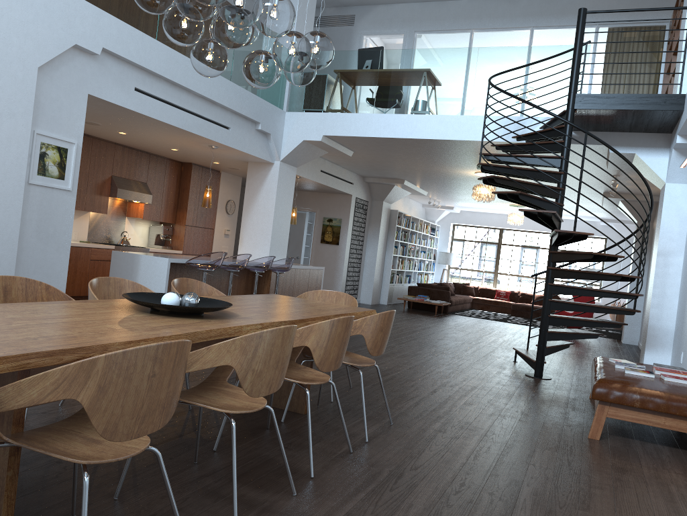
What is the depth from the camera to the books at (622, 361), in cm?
563.8
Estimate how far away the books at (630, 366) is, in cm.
532.4
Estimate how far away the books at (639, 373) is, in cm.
505.7
